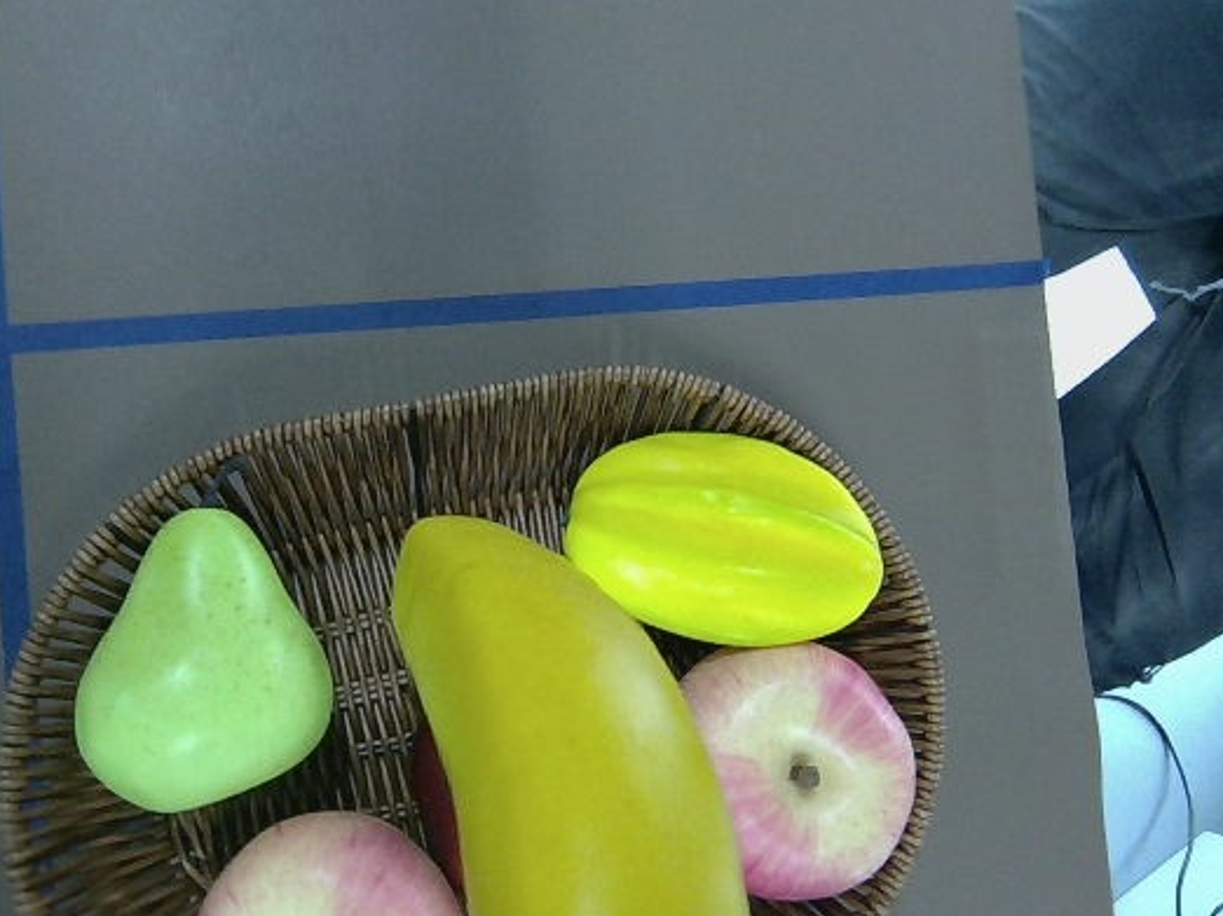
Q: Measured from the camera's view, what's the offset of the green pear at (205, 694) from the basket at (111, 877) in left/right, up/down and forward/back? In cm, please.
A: right by 4.0, up by 6.5, back by 3.4
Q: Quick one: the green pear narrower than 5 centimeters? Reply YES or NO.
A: NO
